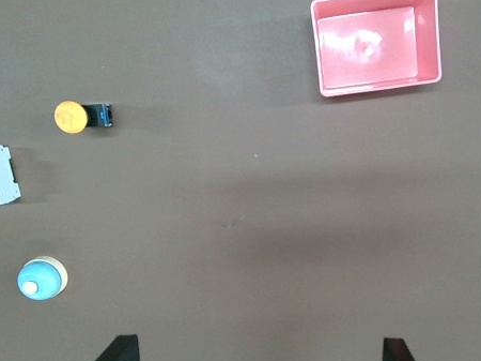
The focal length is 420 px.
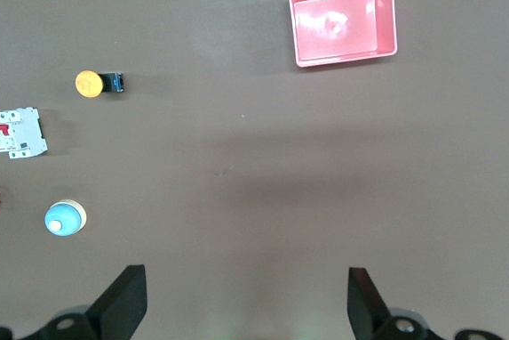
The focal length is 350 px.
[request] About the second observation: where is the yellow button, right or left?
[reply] Left
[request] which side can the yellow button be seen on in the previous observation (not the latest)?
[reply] Left
